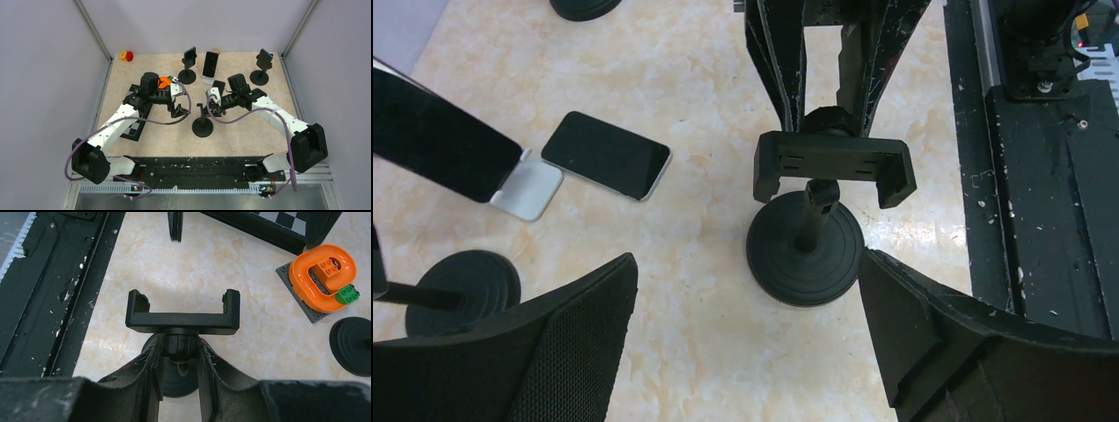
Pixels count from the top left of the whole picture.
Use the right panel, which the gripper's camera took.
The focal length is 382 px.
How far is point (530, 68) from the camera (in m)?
0.501
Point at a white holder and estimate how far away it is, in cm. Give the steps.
Pixel: (530, 189)
Endpoints: (511, 214), (544, 162)
Apparent span = √((544 − 511)² + (214 − 162)²) = 62 px
True span ≈ 6.8 cm
Distance from the camera = focal length × true span / apparent span = 382 × 6.8 / 62 = 41.9 cm
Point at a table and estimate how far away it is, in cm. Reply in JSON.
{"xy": [707, 105], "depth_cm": 44.8}
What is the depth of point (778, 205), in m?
0.384
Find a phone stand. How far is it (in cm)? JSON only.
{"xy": [830, 167], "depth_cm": 18.3}
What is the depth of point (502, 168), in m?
0.380
